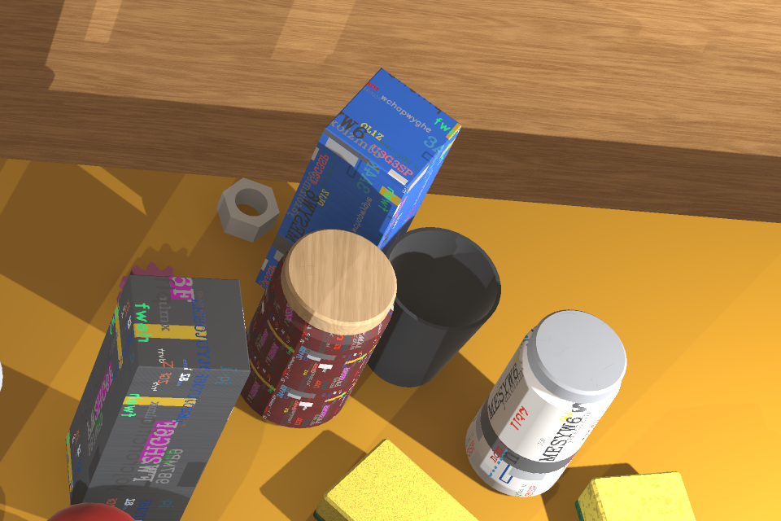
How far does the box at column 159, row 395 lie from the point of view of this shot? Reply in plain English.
165 cm or so.

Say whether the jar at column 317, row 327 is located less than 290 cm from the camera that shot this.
yep

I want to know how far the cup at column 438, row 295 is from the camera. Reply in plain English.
Maybe 193 cm.

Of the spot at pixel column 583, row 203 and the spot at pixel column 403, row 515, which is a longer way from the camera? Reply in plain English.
The spot at pixel column 583, row 203.

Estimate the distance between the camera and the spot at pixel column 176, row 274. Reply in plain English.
Somewhere near 192 cm.

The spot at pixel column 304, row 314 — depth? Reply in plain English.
I'd estimate 177 cm.

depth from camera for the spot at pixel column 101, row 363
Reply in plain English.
The spot at pixel column 101, row 363 sits about 172 cm away.

